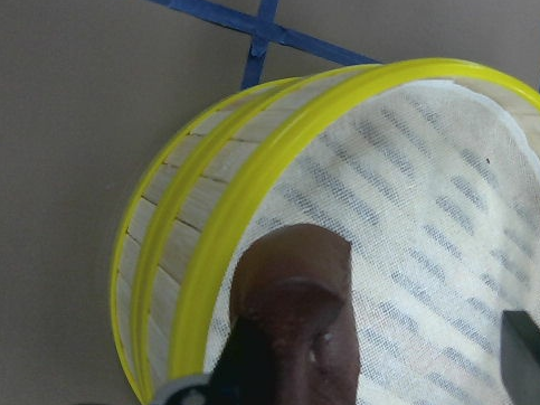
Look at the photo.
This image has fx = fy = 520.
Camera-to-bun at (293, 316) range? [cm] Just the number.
14.0
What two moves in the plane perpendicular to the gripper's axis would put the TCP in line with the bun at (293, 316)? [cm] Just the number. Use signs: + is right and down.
-2.5, -1.4
